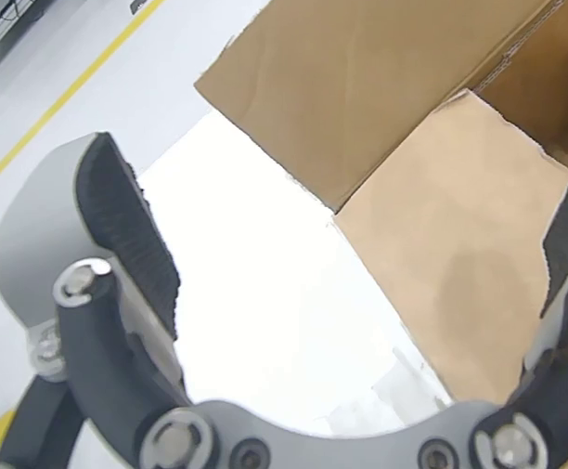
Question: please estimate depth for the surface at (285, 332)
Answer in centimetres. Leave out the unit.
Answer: 49.2

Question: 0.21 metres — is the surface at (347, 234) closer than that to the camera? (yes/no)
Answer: No.

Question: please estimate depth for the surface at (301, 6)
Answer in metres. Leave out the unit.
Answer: 0.247

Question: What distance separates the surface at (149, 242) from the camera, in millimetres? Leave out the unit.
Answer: 115

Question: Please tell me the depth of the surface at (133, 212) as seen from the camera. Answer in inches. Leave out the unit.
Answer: 4.5

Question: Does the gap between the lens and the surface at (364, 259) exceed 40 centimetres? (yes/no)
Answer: No.

